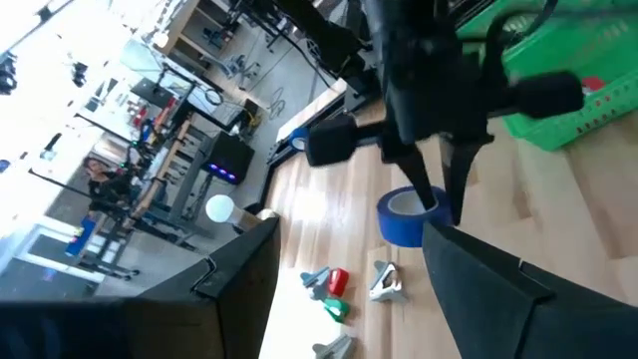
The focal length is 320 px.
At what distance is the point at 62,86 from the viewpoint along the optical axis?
11.500ft

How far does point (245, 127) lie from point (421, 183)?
4.469 metres

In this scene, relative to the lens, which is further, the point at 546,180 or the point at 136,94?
the point at 136,94

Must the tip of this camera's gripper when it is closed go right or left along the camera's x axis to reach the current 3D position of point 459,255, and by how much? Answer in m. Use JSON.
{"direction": "right", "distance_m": 0.025}

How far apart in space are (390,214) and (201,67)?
4.685 metres

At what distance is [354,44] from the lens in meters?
0.618

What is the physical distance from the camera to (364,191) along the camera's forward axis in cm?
55.7

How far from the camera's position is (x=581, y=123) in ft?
1.013

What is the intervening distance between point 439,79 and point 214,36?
495.1 centimetres

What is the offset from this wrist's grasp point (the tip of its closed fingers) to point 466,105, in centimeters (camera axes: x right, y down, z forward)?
(7.6, -6.5, 8.1)

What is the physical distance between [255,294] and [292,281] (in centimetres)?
53.1

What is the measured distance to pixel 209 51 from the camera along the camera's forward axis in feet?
14.453

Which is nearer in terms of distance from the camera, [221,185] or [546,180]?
[546,180]

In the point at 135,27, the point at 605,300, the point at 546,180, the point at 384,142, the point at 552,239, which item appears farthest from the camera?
the point at 135,27

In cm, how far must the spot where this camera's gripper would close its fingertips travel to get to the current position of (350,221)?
44.1

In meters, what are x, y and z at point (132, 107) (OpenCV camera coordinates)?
(-2.223, -0.886, 3.767)

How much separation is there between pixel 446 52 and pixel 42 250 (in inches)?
176.38

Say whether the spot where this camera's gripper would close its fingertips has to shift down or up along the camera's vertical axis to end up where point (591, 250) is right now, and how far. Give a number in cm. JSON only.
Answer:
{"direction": "down", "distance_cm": 3.9}

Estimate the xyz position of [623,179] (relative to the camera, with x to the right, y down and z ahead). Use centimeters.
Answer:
(26.3, -0.2, 27.8)

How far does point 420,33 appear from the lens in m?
0.211

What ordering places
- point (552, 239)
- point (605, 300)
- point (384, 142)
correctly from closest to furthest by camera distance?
point (605, 300)
point (384, 142)
point (552, 239)

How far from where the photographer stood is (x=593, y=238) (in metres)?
0.273

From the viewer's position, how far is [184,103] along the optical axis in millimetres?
3886

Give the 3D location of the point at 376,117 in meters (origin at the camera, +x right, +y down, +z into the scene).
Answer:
(0.111, -0.131, 0.650)

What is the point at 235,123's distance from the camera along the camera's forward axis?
4.444 m

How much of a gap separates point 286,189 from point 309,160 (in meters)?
0.563
